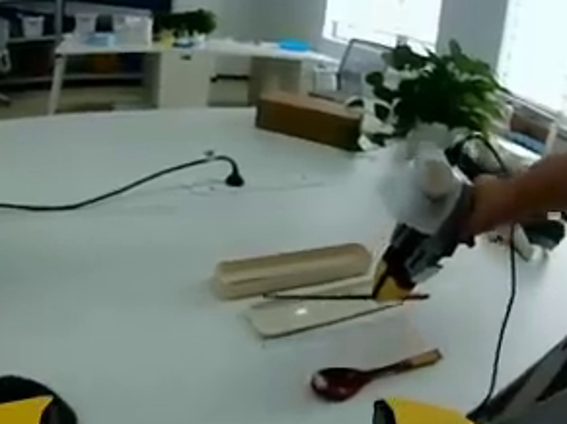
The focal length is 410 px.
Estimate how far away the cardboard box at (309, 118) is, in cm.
117.9
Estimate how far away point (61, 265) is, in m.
0.543
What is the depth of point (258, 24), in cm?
579.0
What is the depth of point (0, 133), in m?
1.017
